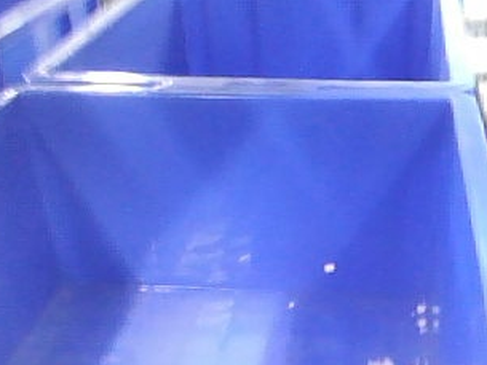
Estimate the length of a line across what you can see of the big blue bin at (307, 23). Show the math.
Physical size ~ 33.4 cm
Endpoints: (94, 20), (459, 26)
Apparent size = sqrt((459 - 94)**2 + (26 - 20)**2) = 365 px
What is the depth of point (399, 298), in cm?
62.9
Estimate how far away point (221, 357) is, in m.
0.571
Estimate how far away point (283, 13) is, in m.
1.022
